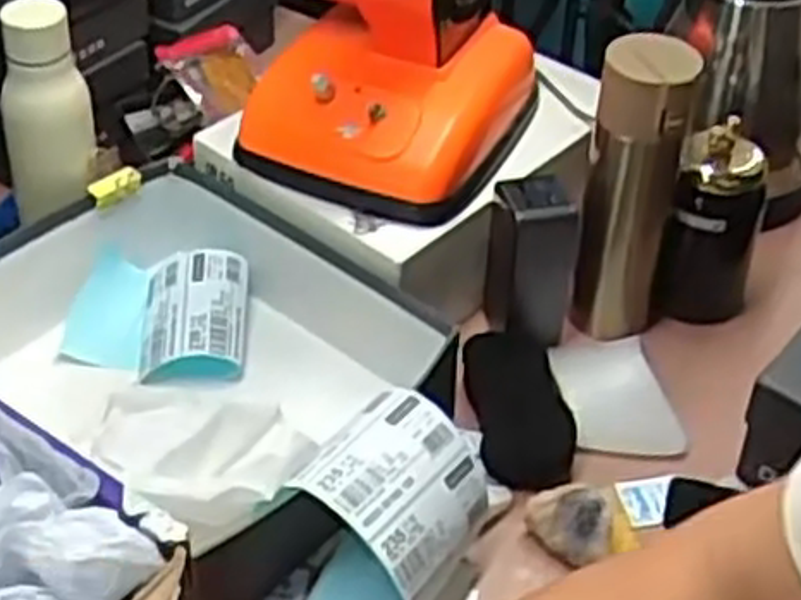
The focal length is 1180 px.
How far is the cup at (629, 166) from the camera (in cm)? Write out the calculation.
Edge pixels: (656, 32), (606, 340)
Real size ≈ 22.6 cm
Apparent size = √((656 − 606)² + (340 − 32)²) = 312 px
Distance = focal length × real size ÷ apparent size = 1180 × 22.6 ÷ 312 = 85.5 cm
